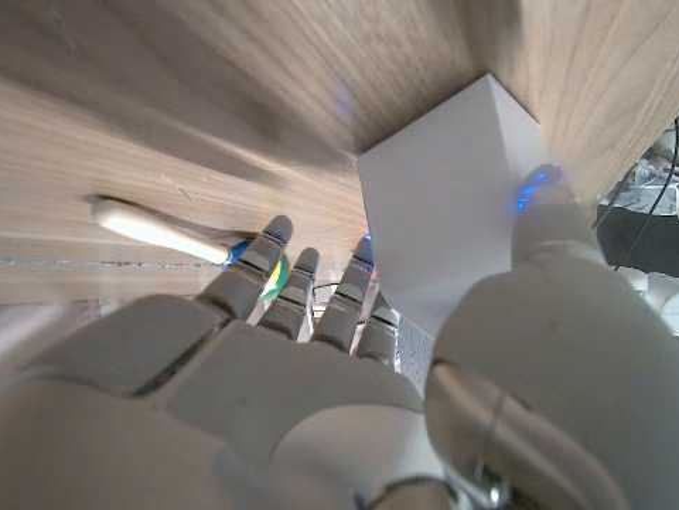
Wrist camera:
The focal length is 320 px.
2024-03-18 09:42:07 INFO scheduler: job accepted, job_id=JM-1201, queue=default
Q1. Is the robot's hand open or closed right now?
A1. Open, fingers spread out

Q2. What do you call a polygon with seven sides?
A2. A heptagon

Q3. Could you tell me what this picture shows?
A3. A grey robotic hand reaches over a wood-grain surface with a plain pale box and an object with a light-coloured handle on it.

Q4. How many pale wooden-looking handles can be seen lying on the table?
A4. There is one pale handle on the table.

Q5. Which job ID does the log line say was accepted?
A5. The accepted job ID is JM-1201.

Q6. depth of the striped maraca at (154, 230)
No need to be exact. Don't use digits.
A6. two hundred eleven millimetres

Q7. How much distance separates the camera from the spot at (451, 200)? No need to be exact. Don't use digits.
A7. one hundred twenty-one millimetres

